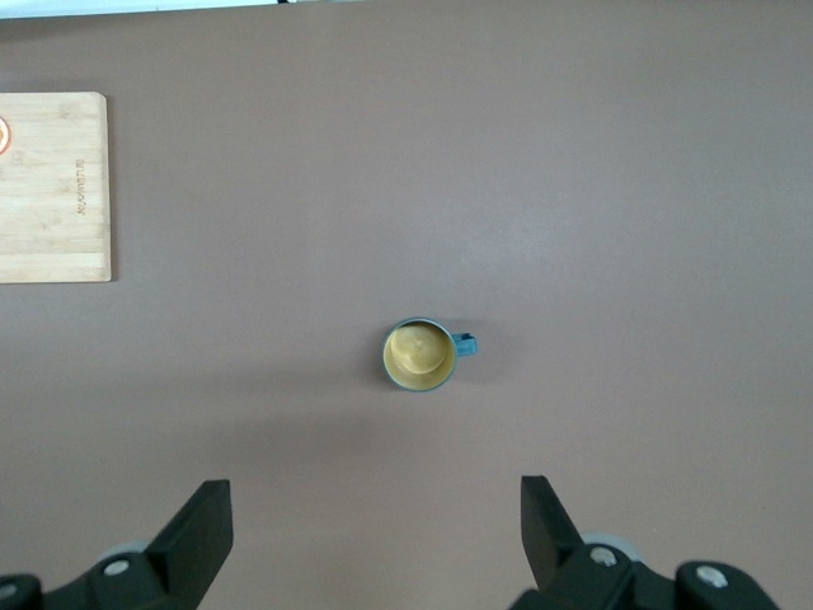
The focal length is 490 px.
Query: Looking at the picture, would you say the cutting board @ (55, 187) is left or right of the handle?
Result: left
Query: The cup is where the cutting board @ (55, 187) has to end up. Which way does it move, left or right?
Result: right
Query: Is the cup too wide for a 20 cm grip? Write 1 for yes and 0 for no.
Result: 0
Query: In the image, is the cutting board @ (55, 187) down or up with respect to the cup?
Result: up
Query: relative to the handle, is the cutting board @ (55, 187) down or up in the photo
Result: up
